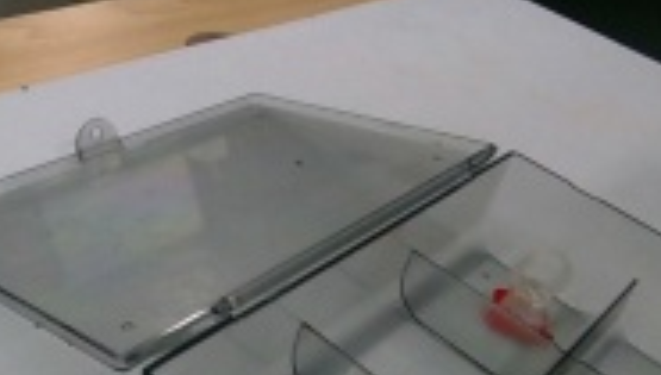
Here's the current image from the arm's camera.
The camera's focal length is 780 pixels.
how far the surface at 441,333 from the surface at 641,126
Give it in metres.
0.25 metres.
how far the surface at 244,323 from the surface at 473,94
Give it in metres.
0.28 metres.
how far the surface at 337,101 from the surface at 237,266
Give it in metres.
0.15 metres.
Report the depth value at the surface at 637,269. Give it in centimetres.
28 centimetres.
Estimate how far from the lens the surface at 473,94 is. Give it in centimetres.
45 centimetres.
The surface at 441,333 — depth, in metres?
0.27 metres.
